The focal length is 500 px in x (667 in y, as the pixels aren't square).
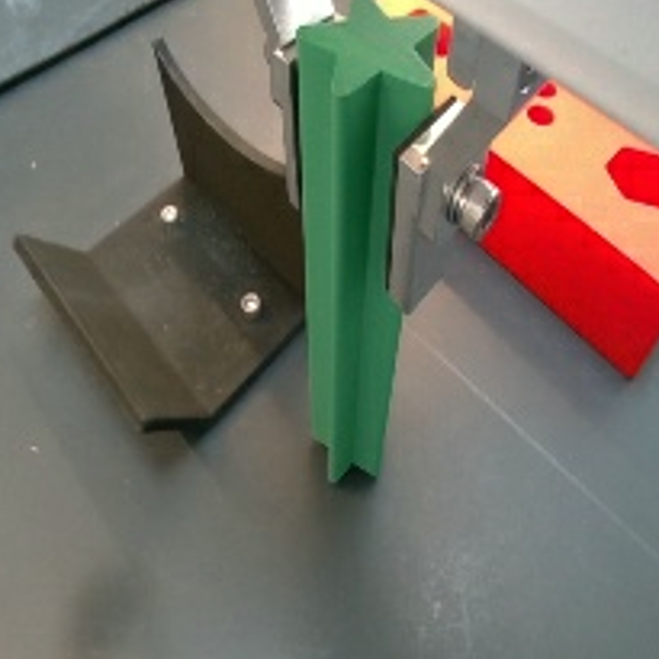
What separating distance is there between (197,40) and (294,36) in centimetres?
31.3

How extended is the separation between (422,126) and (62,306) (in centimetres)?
19.2

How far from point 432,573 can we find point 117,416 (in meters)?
0.161

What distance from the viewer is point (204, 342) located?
0.261m

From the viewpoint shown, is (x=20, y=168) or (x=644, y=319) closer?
(x=644, y=319)

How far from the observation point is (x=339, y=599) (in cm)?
20.7

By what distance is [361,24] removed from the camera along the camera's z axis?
12.9cm

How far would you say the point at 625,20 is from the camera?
0.063 meters

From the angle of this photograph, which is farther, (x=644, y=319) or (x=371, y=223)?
(x=644, y=319)

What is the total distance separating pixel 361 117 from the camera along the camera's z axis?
12.1cm

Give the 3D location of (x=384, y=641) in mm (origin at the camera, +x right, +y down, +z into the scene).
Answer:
(22, 93, 199)

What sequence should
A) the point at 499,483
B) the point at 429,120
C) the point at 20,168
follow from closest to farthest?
1. the point at 429,120
2. the point at 499,483
3. the point at 20,168

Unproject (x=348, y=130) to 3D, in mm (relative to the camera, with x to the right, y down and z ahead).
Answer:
(5, -36, 120)

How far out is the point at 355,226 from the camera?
14.0 cm

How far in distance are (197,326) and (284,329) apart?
0.151ft

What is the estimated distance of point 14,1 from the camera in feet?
1.261

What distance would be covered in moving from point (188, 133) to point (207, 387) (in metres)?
0.114

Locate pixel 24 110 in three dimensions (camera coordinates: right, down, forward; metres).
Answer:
(-0.226, -0.121, 0.372)

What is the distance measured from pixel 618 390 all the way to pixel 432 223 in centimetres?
18.3

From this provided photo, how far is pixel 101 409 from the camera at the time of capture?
25.3cm

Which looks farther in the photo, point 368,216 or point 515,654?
point 515,654

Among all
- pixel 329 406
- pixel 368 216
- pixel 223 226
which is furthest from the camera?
pixel 223 226

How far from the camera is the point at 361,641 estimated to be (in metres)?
0.200
